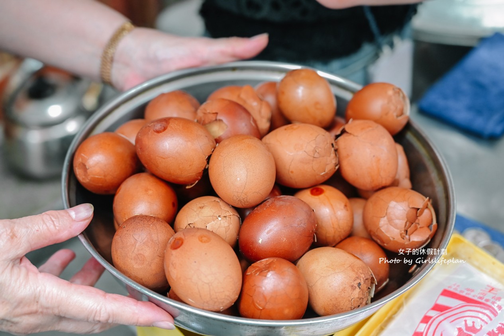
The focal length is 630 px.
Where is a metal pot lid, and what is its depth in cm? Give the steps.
Location: (45, 98)
Endpoints: (5, 111), (88, 83)
Size in pixels = √((88 - 5)² + (111 - 83)²) = 88 px
Real size ≈ 11.0 cm
Depth = focal length · real size / size in pixels = 630 · 11.0 / 88 = 78.8 cm
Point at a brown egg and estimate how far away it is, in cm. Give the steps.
Location: (202, 269)
Endpoints: (176, 232), (230, 305)
Size in pixels = √((230 - 176)² + (305 - 232)²) = 91 px
Real size ≈ 5.5 cm
Depth = focal length · real size / size in pixels = 630 · 5.5 / 91 = 38.1 cm
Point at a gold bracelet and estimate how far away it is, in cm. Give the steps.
Location: (112, 51)
Endpoints: (101, 79), (126, 21)
Size in pixels = √((126 - 101)² + (79 - 21)²) = 63 px
Real size ≈ 5.7 cm
Depth = focal length · real size / size in pixels = 630 · 5.7 / 63 = 57.0 cm
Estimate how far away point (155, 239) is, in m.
0.401
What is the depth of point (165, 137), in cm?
42.6
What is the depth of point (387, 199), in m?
0.438
